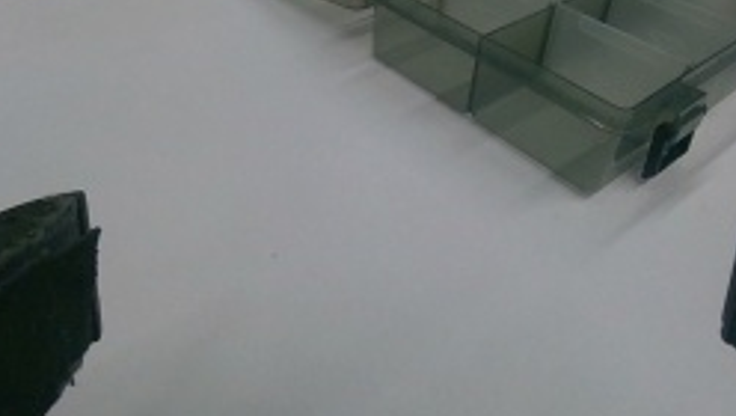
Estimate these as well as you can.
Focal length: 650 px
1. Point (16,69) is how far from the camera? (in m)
0.291m
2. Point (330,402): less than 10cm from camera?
Nope
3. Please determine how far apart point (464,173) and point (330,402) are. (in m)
0.110m
